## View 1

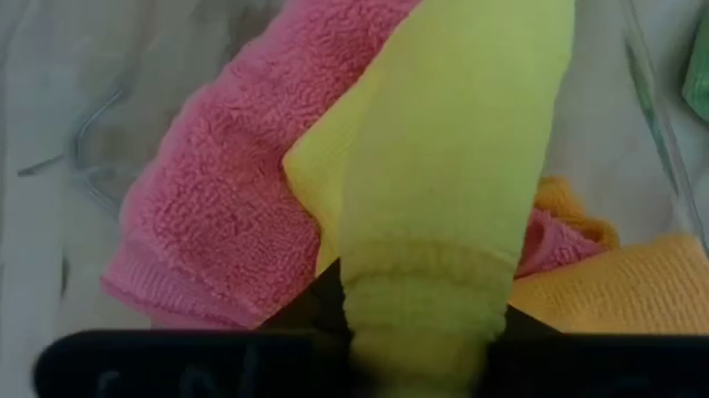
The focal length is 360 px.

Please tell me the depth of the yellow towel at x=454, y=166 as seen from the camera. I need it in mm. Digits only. 68
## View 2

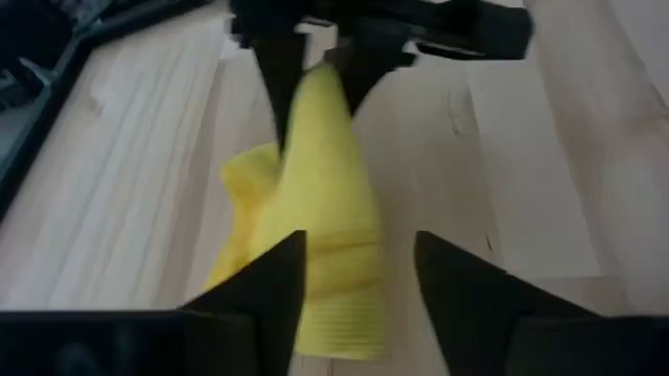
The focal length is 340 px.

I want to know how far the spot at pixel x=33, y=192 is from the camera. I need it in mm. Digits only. 361
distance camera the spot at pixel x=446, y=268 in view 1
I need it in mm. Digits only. 63
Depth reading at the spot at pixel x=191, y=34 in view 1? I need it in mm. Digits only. 125
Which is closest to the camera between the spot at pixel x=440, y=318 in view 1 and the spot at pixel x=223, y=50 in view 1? spot at pixel x=440, y=318 in view 1
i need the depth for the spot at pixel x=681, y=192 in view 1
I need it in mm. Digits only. 206
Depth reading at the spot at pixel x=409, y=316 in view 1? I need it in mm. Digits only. 62
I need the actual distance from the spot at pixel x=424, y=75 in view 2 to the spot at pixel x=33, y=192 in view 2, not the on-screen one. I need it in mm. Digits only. 416
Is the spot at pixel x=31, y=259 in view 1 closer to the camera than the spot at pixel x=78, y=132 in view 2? Yes.
